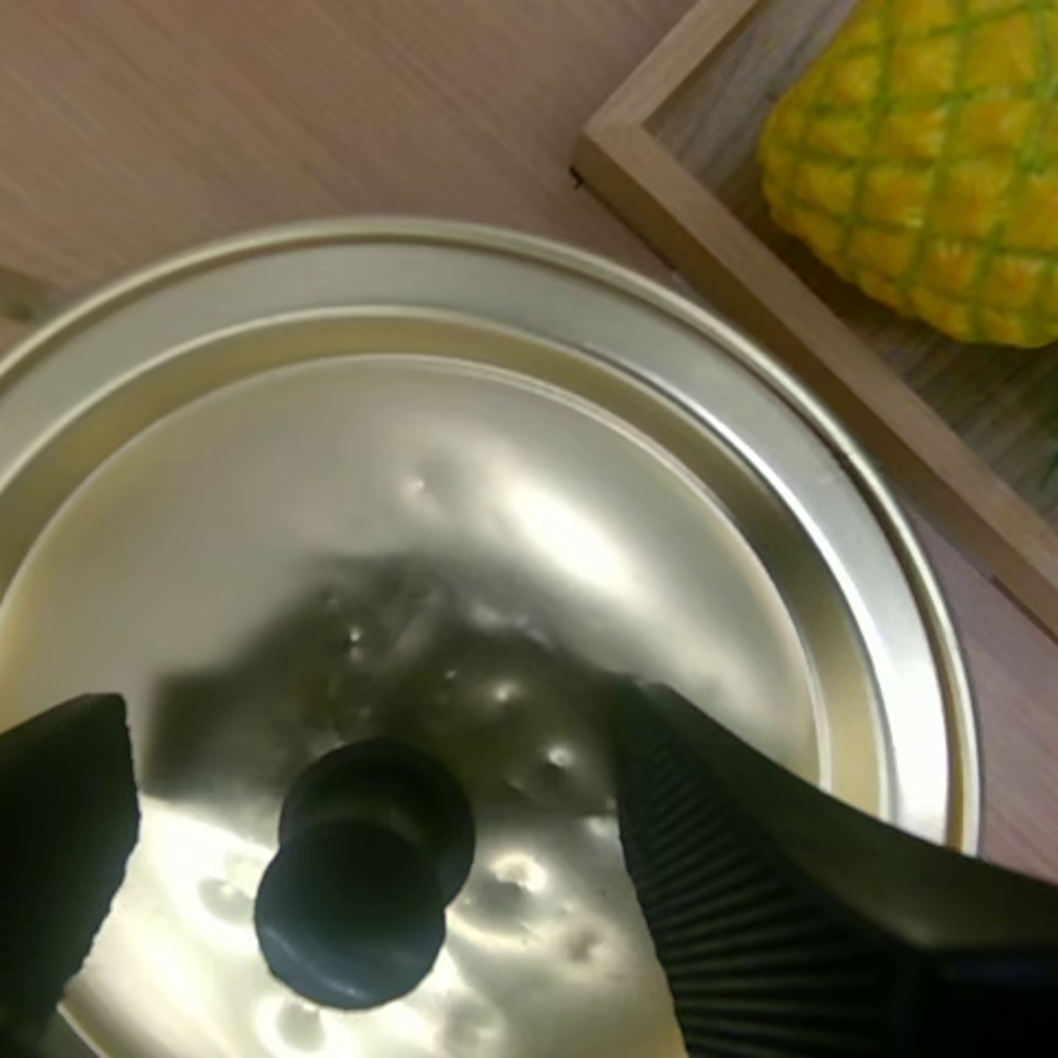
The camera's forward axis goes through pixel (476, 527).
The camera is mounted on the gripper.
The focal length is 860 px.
Question: in camera coordinates (x right, y down, z forward), what is the position of the pineapple? use inches.
Answer: 2.8, -2.2, 4.9

Question: Tell me the coordinates of the lid in the camera's frame of reference, where the axes are x right, y down, z forward, in inches.
Answer: -0.9, -0.2, 4.9

Question: Identify the dark knob and give its position relative to the camera as x, y, z in inches, using the axes x right, y down, z forward.
Answer: -0.5, 1.6, 3.8

